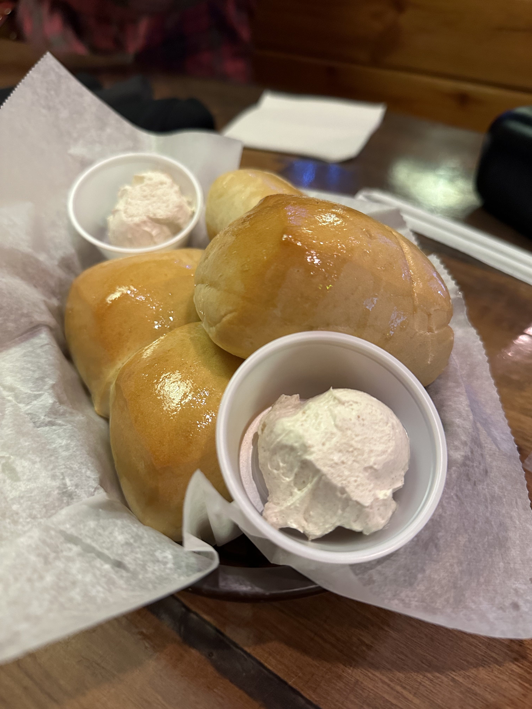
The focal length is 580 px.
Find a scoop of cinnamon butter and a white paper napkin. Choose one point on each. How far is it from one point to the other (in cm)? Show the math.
Scoop of cinnamon butter: at (332, 461), depth ≈ 15.8 cm
White paper napkin: at (307, 125), depth ≈ 39.0 cm
Offset across the image ≈ 18.3 cm
Depth offset = 39.0 - 15.8 = 23.2 cm
Distance = sqrt(offset across the image^2 + depth offset^2) = sqrt(18.3^2 + 23.2^2) = 29.5 cm
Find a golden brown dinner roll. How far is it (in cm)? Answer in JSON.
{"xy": [322, 283], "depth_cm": 17.6}
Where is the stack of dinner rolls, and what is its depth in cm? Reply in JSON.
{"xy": [235, 312], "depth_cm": 18.1}
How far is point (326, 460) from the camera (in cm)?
15.8
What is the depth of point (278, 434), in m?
0.165
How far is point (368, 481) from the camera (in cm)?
16.1
